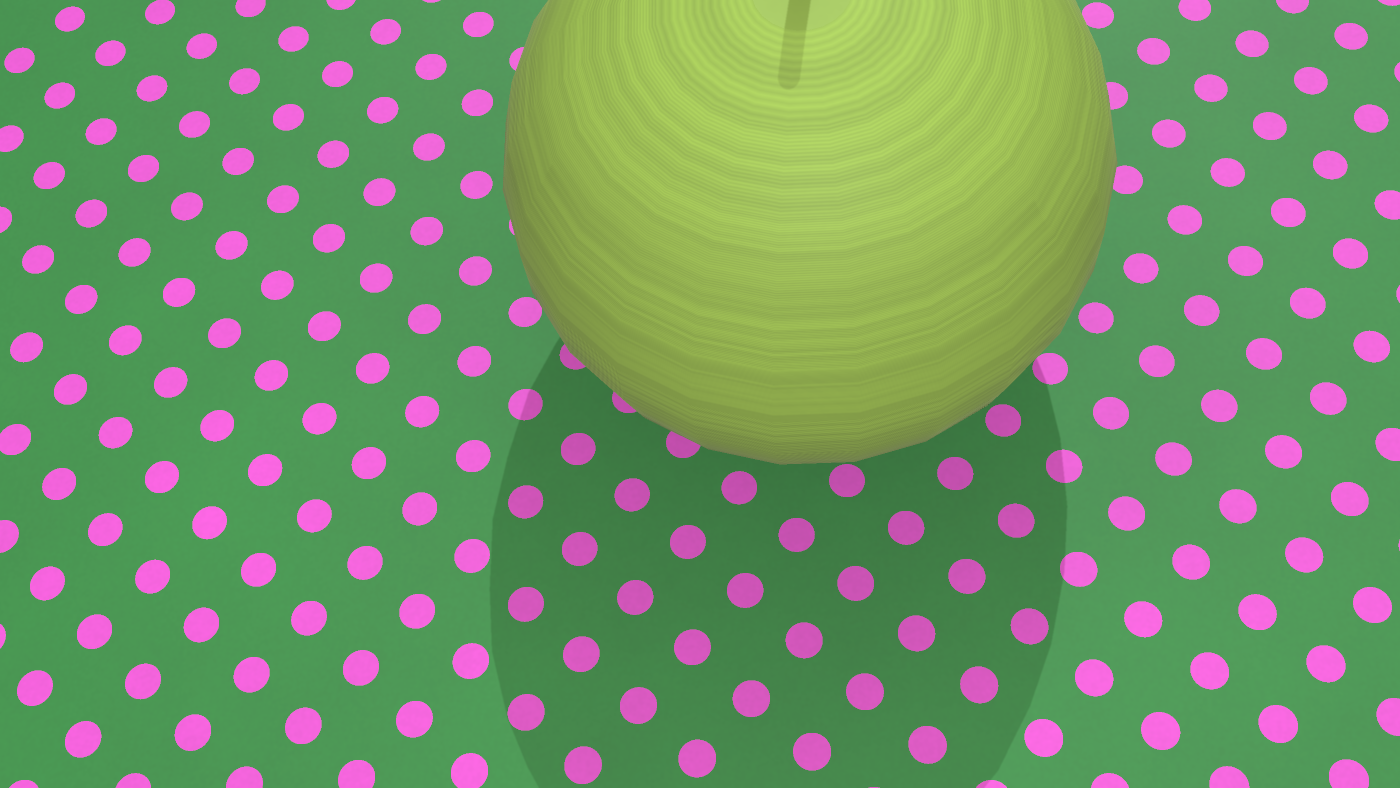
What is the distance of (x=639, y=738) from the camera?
0.793ft

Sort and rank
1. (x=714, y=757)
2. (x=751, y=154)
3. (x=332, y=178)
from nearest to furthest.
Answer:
(x=751, y=154) → (x=714, y=757) → (x=332, y=178)

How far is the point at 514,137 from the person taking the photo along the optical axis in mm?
220

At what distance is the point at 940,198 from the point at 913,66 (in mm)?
15

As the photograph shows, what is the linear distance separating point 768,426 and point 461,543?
62mm

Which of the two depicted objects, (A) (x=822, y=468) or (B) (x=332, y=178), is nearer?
(A) (x=822, y=468)

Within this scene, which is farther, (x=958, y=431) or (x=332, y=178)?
(x=332, y=178)

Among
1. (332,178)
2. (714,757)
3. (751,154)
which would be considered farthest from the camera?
(332,178)

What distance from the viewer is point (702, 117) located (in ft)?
0.652

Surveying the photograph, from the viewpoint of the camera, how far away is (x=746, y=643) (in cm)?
24.6

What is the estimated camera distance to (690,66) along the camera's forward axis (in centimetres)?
20.0

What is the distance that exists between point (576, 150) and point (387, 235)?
0.079 metres

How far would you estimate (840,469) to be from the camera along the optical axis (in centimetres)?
25.6

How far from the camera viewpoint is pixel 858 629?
0.246 meters

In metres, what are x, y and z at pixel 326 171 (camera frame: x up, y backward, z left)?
(0.036, -0.284, 0.061)

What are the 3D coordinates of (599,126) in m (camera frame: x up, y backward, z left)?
(0.031, -0.205, 0.012)

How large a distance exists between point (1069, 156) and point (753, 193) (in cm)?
4.0

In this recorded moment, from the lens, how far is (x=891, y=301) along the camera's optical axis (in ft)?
0.661

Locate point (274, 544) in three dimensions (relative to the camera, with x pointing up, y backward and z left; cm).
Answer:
(-2.2, -25.8, 6.3)

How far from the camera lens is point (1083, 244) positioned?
216 mm

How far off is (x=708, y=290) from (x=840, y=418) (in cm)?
2.5

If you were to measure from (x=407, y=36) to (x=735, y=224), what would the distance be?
11.7 centimetres
